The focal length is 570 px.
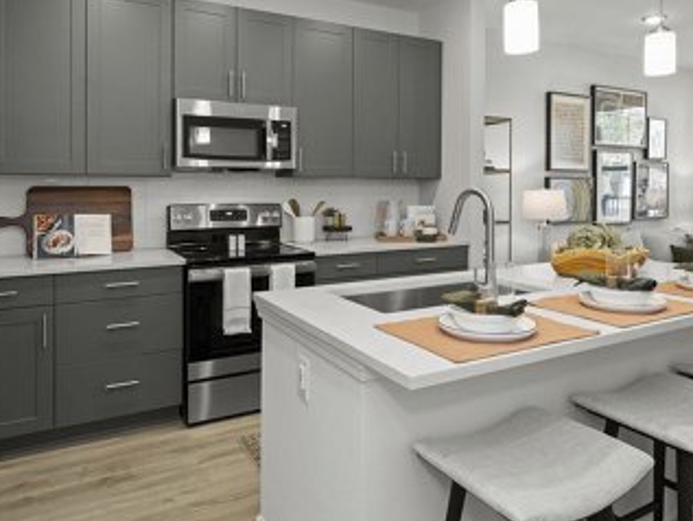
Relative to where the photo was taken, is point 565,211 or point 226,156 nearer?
point 226,156

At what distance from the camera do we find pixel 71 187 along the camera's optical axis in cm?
336

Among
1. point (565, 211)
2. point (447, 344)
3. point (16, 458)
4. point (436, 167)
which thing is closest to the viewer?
point (447, 344)

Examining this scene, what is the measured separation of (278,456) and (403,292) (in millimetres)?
744

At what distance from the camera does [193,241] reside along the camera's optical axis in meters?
3.67

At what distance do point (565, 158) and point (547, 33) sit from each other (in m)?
1.20

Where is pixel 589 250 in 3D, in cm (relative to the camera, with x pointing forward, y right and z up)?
(234, 100, 5)

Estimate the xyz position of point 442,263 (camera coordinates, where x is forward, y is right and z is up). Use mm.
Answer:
(4002, 675, -13)

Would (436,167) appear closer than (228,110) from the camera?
No

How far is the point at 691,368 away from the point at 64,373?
2723 millimetres

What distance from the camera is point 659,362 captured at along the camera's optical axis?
208cm

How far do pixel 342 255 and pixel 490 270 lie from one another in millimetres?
1923

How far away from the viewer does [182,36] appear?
3.28m

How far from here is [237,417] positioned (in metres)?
3.32

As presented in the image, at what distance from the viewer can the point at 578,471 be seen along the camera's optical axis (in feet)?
4.32

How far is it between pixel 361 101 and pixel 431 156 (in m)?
0.70

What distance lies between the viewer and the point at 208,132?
342cm

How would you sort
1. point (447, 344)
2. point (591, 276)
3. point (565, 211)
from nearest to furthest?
point (447, 344)
point (591, 276)
point (565, 211)

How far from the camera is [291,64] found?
364 cm

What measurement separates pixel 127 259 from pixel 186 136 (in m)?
0.79

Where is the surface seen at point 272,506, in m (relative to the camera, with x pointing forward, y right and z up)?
(2.07, -0.25, -0.85)

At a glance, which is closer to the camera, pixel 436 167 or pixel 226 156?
pixel 226 156

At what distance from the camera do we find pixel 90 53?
306 cm
